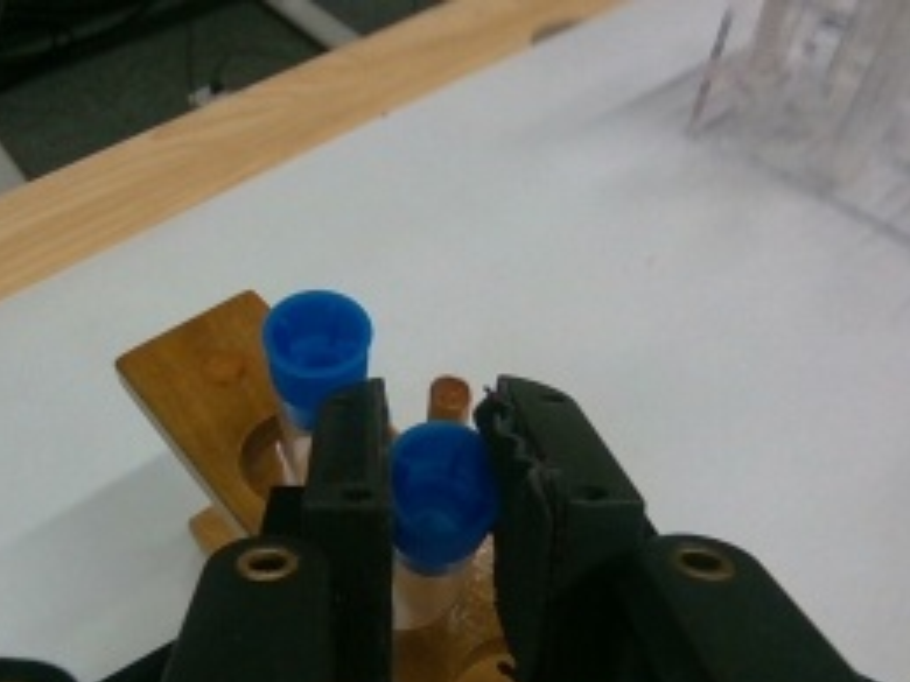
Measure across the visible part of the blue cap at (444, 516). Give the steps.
Physical size ~ 1.7 cm
Edge pixels: (444, 424), (444, 568)
Apparent size = 568 - 424 = 144 px
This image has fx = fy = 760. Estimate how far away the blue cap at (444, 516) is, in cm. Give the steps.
Distance from the camera = focal length * physical size / apparent size = 760 * 1.7 / 144 = 9.0 cm
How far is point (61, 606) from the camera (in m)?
0.22
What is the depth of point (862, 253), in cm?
29.5
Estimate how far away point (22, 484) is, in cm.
24.7
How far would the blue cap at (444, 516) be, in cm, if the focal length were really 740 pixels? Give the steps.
Distance from the camera = focal length * physical size / apparent size = 740 * 1.7 / 144 = 8.7 cm
